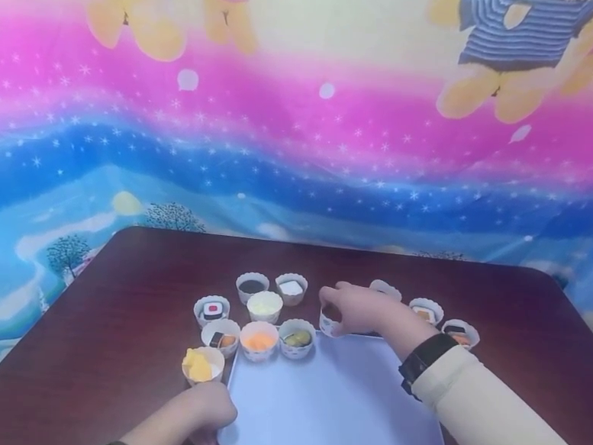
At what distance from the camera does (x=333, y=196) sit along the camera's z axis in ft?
2.33

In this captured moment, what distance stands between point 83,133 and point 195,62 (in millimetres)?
269

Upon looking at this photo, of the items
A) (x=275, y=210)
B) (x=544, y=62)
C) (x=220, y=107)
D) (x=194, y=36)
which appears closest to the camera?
(x=544, y=62)

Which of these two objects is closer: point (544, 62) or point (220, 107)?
point (544, 62)

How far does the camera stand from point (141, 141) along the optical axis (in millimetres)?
718

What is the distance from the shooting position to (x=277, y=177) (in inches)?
28.15

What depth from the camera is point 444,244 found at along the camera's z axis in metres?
0.81

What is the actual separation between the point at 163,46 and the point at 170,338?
536mm

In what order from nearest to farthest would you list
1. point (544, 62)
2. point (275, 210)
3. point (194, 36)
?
point (544, 62) → point (194, 36) → point (275, 210)

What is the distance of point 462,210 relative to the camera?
29.50 inches

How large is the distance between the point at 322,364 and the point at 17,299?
1.601 ft

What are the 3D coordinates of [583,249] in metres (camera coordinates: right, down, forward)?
(0.634, 0.067, 0.806)

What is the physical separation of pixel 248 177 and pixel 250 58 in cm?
24.9

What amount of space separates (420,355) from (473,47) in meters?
0.48

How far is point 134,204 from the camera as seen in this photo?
81.7 centimetres

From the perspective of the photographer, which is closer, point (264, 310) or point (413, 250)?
point (264, 310)

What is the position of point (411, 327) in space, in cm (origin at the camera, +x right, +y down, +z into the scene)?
(13.8, 14.1, 43.2)

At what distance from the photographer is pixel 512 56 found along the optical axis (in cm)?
53.2

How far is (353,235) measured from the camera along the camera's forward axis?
796mm

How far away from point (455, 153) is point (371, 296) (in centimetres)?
36.4

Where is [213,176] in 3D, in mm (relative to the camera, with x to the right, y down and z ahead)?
(-170, -103, 738)

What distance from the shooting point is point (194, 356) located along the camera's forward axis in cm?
52.6

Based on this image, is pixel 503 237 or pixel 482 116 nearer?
pixel 482 116
